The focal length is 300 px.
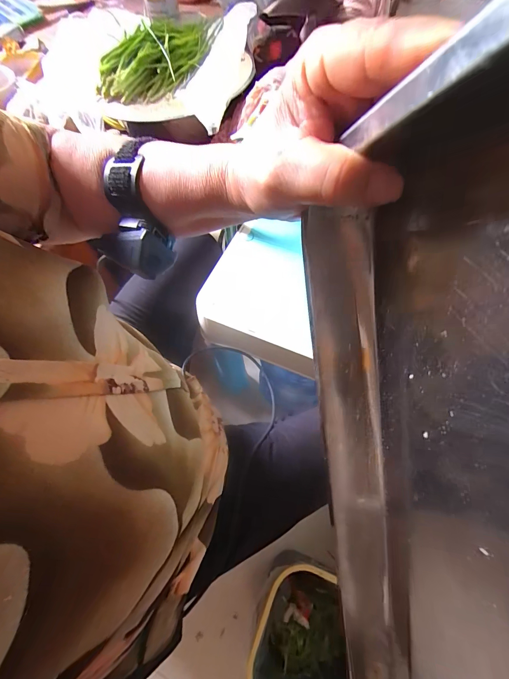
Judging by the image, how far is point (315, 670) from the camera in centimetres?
54.6

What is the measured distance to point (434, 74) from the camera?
0.09 metres

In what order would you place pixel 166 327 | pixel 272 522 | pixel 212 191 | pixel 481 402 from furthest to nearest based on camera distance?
pixel 166 327 → pixel 272 522 → pixel 212 191 → pixel 481 402

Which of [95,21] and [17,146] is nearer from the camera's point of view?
[17,146]

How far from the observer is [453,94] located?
86 mm

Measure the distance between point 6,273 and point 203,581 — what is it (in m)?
0.43

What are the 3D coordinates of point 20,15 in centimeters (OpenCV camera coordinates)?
(-76.2, -105.5, 99.4)

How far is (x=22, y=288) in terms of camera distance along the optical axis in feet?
0.67

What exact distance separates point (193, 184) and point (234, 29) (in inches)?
27.26

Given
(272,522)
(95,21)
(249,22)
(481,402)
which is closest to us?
(481,402)

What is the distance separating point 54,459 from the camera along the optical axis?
0.18 metres

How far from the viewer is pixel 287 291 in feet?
2.06

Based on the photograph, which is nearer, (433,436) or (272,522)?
(433,436)

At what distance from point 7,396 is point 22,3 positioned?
5.019 ft

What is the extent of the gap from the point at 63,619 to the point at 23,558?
4.9cm

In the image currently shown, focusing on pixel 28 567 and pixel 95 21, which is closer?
pixel 28 567

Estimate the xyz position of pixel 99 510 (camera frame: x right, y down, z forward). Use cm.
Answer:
(-9.3, 10.3, 18.4)

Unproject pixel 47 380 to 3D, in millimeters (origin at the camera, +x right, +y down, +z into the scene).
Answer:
(-135, 27, 198)

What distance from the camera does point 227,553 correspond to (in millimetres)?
414

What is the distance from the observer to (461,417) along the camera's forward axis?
0.491 feet

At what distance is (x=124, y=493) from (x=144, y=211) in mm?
207

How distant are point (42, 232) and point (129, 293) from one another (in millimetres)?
247

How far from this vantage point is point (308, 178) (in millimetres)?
138
